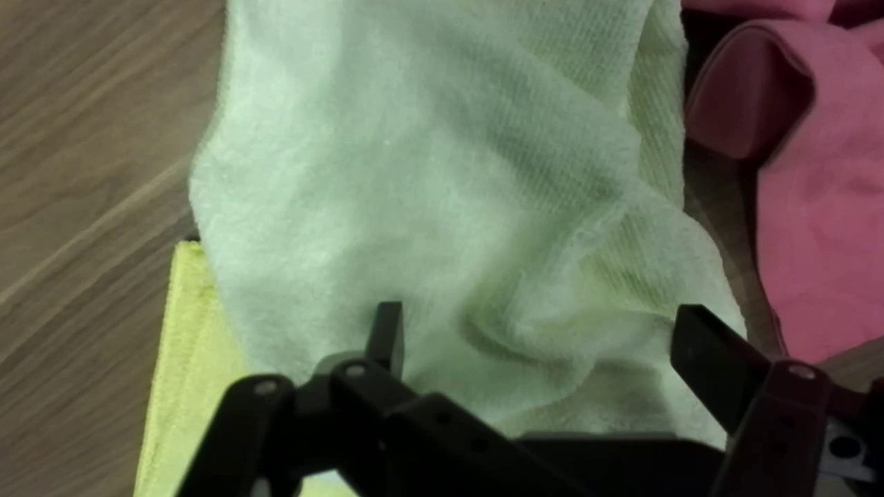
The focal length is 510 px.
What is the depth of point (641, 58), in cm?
17.6
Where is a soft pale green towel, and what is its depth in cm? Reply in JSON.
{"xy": [415, 172], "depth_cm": 17.2}
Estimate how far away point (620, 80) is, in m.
0.17
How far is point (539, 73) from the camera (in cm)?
16.0
